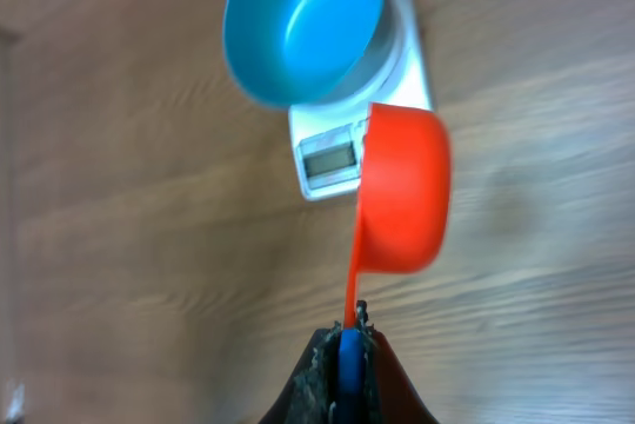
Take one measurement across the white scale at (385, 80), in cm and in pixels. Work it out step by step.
Actual span ≈ 18.3 cm
Edge pixels: (299, 177), (419, 42)
Span in pixels = √((419 − 299)² + (177 − 42)²) = 181 px
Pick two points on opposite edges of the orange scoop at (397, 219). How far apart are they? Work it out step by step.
Actual span ≈ 2.7 cm
Edge pixels: (357, 215), (444, 225)
Span in pixels = √((444 − 357)² + (225 − 215)²) = 88 px
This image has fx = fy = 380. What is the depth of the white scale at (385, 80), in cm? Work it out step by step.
Depth = focal length × actual span / span in pixels = 380 × 18.3 / 181 = 38.4 cm
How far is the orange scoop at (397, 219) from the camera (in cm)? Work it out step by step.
Depth = focal length × actual span / span in pixels = 380 × 2.7 / 88 = 11.7 cm
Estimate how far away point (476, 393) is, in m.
0.345
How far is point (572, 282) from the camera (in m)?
0.313
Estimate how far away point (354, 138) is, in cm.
38.6
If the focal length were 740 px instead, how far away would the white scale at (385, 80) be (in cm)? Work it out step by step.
Depth = focal length × actual span / span in pixels = 740 × 18.3 / 181 = 74.8 cm
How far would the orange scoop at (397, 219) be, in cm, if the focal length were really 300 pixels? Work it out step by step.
Depth = focal length × actual span / span in pixels = 300 × 2.7 / 88 = 9.2 cm
